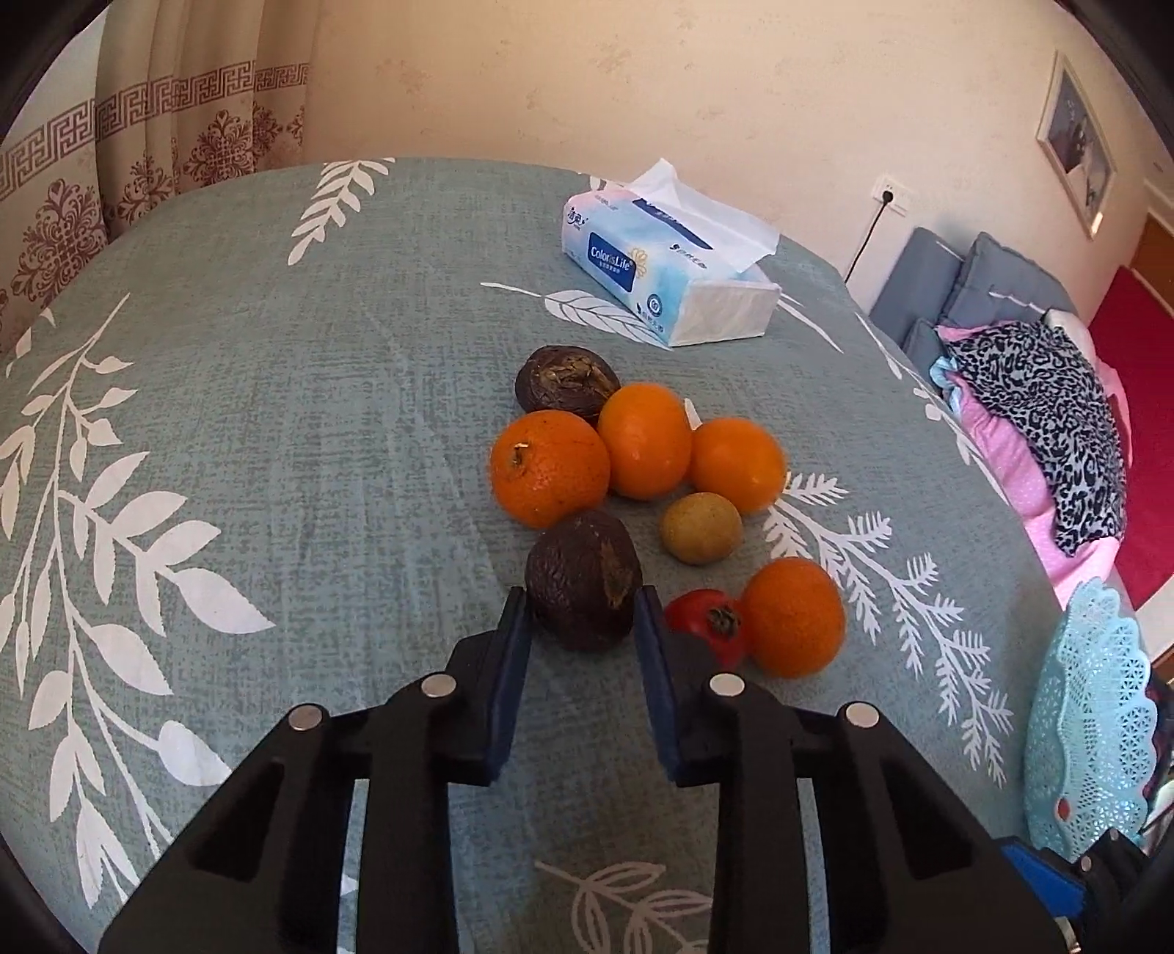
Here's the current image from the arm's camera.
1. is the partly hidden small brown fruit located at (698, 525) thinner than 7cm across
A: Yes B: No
A: Yes
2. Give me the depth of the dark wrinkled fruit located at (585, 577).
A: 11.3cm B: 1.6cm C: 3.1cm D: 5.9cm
A: 11.3cm
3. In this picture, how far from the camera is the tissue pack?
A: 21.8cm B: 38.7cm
A: 21.8cm
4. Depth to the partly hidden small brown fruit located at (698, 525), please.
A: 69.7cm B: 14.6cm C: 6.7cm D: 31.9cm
B: 14.6cm
